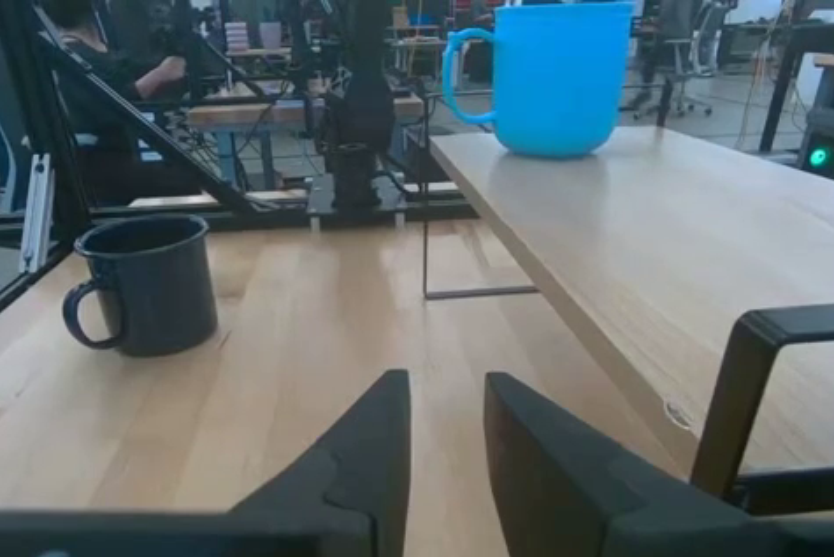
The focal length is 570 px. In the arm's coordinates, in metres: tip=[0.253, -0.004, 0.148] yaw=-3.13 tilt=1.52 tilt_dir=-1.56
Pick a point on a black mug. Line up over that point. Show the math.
Black mug: at (178, 313)
Where the gripper would land: below the image
Offset right in the image: about -0.180 m
Offset up in the image: about 0.325 m
Image right, in the arm's axes = (cos(yaw), sin(yaw)) = (cos(-3.13), sin(-3.13)) = (-1.000, -0.012)
Image up, in the arm's axes = (-sin(yaw), cos(yaw)) = (0.012, -1.000)
Move = offset right * image right + offset up * image up = -0.180 * (-1.000, -0.012) + 0.325 * (0.012, -1.000) = (0.184, -0.323) m
New position = tip + move = (0.253, -0.004) + (0.184, -0.323) = (0.437, -0.327) m
Length of the move = sqrt(0.184^2 + (-0.323)^2) = 0.372 m
Lined up before the move (within 0.02 m)? 0.372 >= 0.02, so no
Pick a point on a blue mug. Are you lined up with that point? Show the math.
Blue mug: at (559, 43)
Where the gripper would land: below the image
Offset right in the image: about 0.099 m
Offset up in the image: about 0.299 m
Image right, in the arm's axes = (cos(yaw), sin(yaw)) = (cos(-3.13), sin(-3.13)) = (-1.000, -0.012)
Image up, in the arm's axes = (-sin(yaw), cos(yaw)) = (0.012, -1.000)
Move = offset right * image right + offset up * image up = 0.099 * (-1.000, -0.012) + 0.299 * (0.012, -1.000) = (-0.095, -0.300) m
New position = tip + move = (0.253, -0.004) + (-0.095, -0.300) = (0.158, -0.304) m
Length of the move = sqrt((-0.095)^2 + (-0.300)^2) = 0.315 m
Lined up (within 0.02 m)? 0.315 >= 0.02, so no
